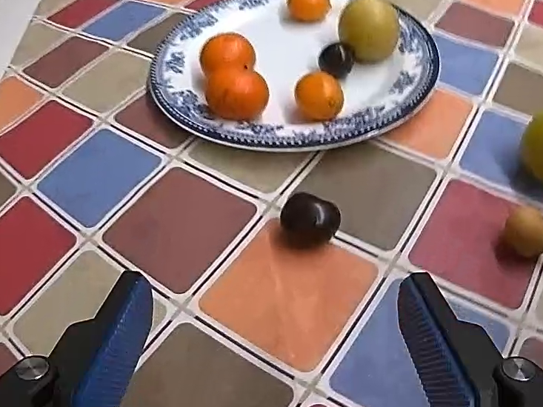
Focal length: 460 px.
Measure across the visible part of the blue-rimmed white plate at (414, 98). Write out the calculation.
True size ≈ 21.3 cm
Opposite edges: (150, 68), (438, 68)
Apparent size = 438 - 150 = 288 px
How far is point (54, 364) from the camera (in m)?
0.078
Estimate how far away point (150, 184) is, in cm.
27.2
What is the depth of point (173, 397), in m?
0.184
